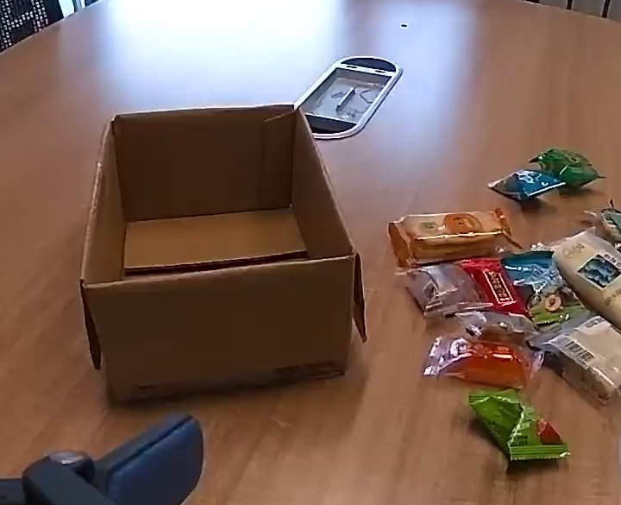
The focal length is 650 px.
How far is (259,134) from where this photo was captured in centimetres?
52.2

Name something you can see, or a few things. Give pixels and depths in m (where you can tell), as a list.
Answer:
- green packet (518, 426): 0.350 m
- cable hatch (354, 96)

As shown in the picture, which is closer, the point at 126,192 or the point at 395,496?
the point at 395,496

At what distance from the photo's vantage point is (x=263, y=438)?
0.382 m

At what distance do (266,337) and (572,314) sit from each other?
23.7cm

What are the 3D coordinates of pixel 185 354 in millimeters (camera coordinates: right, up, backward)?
(-76, -60, -376)

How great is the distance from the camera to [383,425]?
389mm

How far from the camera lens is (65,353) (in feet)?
1.426

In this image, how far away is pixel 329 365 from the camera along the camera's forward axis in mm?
413

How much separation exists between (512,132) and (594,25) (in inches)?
21.82

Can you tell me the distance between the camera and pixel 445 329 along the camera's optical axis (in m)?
0.457

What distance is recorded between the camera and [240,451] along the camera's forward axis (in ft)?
1.226

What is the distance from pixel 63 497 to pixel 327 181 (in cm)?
35.4

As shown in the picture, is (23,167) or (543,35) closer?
(23,167)

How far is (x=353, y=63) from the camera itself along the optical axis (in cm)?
86.0

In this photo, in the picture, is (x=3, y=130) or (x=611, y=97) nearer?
(x=3, y=130)

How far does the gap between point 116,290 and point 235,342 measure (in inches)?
3.09

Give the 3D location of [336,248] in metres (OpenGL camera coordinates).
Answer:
(0.017, 0.003, -0.407)
